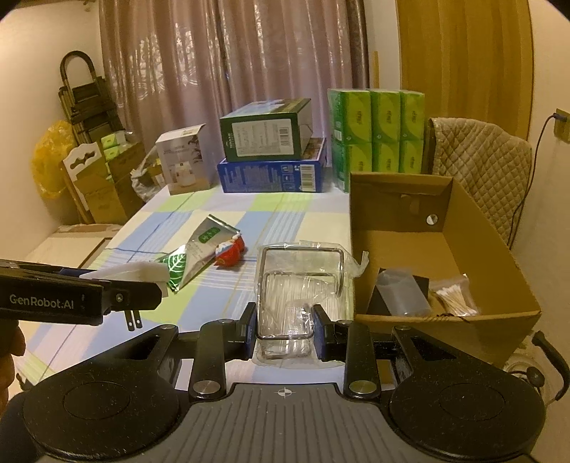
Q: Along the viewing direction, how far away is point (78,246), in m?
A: 1.119 m.
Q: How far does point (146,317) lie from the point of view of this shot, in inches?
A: 16.0 in.
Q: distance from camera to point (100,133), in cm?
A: 154.0 cm.
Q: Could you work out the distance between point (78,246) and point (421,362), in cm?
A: 154.8 cm.
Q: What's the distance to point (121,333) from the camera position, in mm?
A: 379 mm.
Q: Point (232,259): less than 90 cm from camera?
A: Yes.
